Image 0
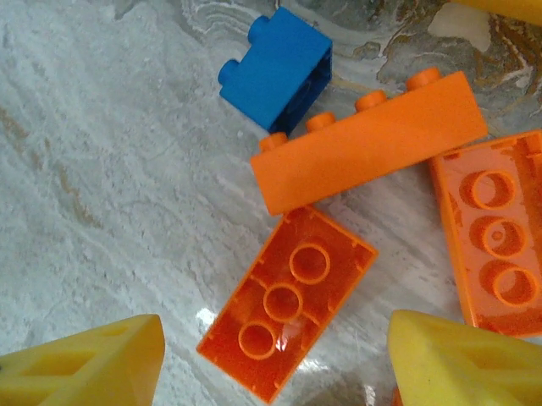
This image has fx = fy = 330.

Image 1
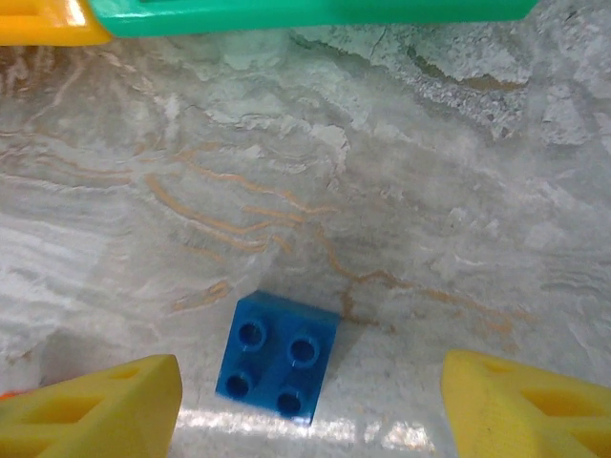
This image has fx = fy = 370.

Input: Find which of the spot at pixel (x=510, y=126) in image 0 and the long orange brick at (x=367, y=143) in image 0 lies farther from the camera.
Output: spot at pixel (x=510, y=126) in image 0
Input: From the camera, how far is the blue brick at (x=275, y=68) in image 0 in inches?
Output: 4
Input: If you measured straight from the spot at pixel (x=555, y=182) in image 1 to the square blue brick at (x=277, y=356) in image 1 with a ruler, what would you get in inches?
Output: 4
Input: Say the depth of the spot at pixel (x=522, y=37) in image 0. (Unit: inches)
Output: 4
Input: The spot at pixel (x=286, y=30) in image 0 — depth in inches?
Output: 4
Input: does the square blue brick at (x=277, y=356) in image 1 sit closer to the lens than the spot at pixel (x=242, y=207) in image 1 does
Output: Yes.
